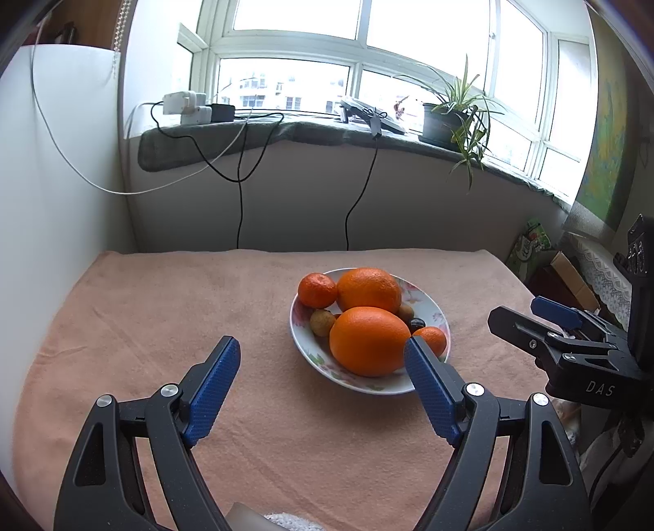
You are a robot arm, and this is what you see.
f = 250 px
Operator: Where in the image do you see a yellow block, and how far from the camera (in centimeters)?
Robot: No yellow block in view, so I can't say.
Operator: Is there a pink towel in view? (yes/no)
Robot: Yes.
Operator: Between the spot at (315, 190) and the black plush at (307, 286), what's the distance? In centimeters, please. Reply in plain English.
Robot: No black plush in view, so I can't say.
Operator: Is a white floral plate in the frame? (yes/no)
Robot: Yes.
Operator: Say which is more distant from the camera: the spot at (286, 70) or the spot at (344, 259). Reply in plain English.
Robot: Ranking the spot at (286, 70) and the spot at (344, 259) by depth, the farther comes out as the spot at (286, 70).
